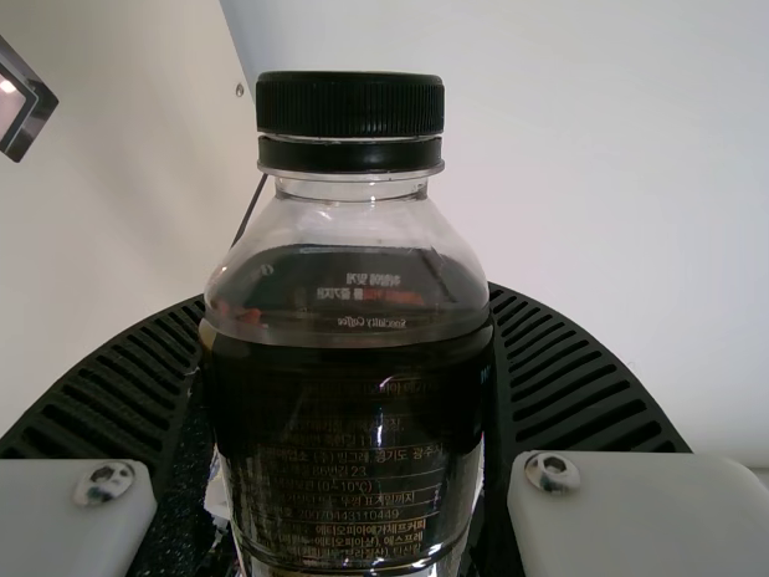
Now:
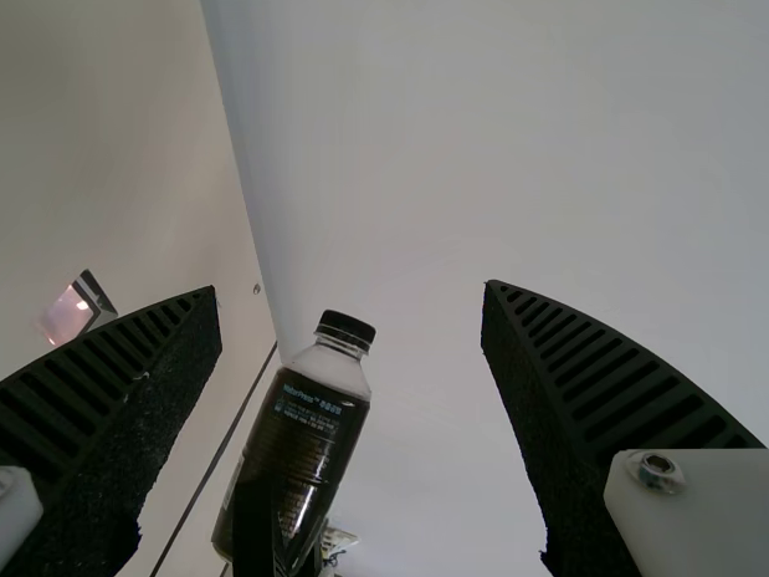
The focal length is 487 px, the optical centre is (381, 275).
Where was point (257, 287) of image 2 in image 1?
[240, 88]
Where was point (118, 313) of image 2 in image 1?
[58, 103]
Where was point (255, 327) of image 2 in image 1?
[241, 140]
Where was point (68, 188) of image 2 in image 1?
out of view
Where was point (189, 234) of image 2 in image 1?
[135, 3]
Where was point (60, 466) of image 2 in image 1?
on the gripper
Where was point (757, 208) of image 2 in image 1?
out of view
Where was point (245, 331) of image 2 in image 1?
[230, 143]
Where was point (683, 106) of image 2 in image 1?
out of view
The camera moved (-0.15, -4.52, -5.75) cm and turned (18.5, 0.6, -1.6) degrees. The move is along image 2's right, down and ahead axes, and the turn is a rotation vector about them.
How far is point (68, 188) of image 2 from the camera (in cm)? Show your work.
In image 1: out of view, so can't triangulate
Estimated depth ≈ 31.0 cm
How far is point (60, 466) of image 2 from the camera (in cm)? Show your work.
In image 1: it moves with the camera, so can't triangulate
Estimated depth ≈ 6.9 cm
